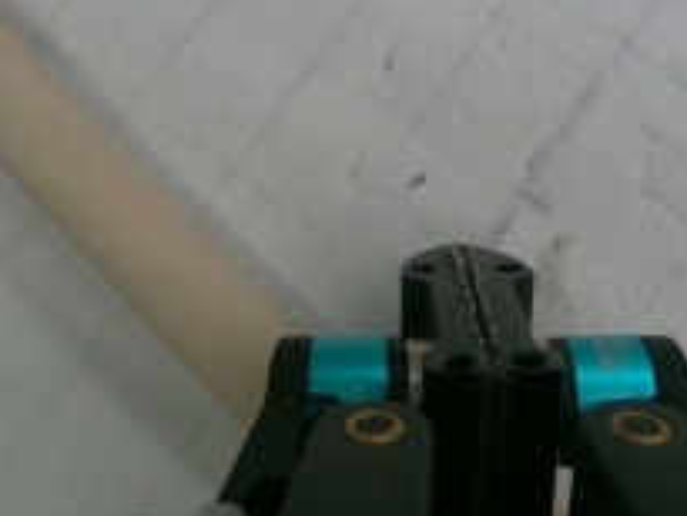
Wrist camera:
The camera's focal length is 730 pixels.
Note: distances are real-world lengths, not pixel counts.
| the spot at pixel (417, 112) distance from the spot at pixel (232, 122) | 1.2 inches |
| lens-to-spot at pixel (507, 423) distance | 2.9 inches |
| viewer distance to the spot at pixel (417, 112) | 4.7 inches |
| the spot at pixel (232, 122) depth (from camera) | 4.6 inches |
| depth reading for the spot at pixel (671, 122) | 4.6 inches |
